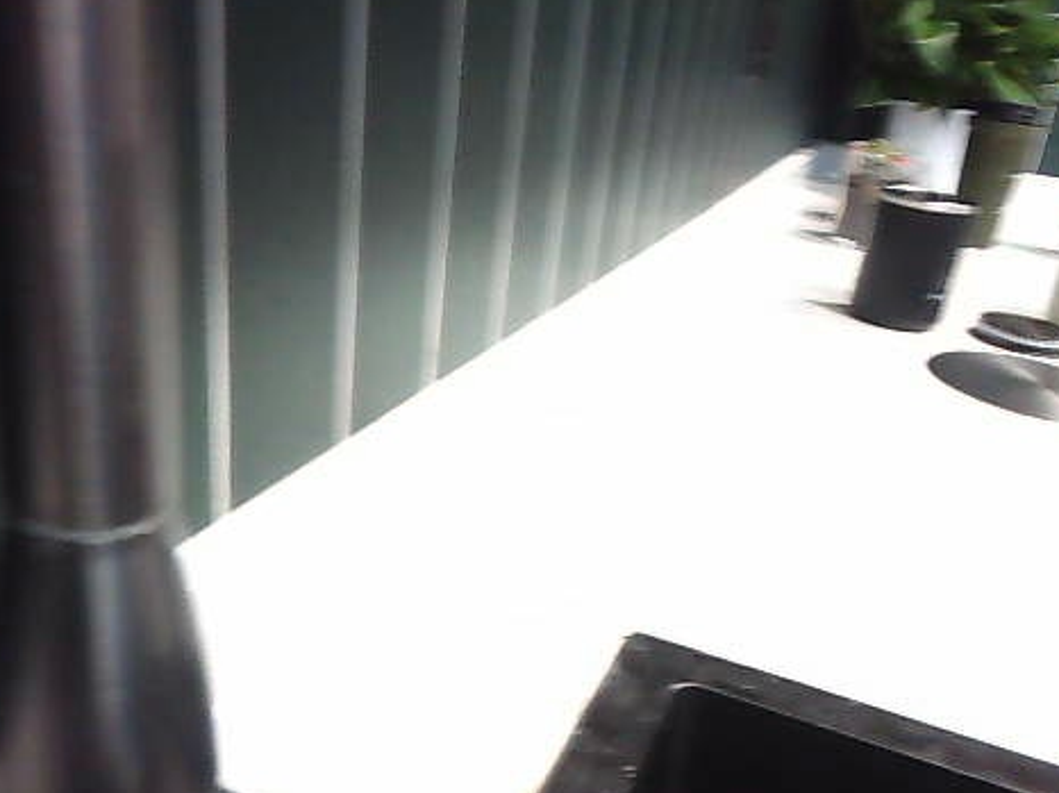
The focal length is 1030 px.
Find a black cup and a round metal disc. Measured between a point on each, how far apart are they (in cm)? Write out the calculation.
Black cup: pixel (914, 262), depth ≈ 85.6 cm
Round metal disc: pixel (1041, 385), depth ≈ 79.6 cm
Gap across the image ≈ 13.1 cm
Depth gap = 85.6 − 79.6 = 6.0 cm
Distance = √(gap across the image² + depth gap²) = √(13.1² + 6.0²) = 14.4 cm
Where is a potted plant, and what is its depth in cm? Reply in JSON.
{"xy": [976, 37], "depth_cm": 141.9}
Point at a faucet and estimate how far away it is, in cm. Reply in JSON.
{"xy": [92, 616], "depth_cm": 15.5}
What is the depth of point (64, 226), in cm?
13.3
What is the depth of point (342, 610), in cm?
40.4
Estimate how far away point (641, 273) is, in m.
0.765
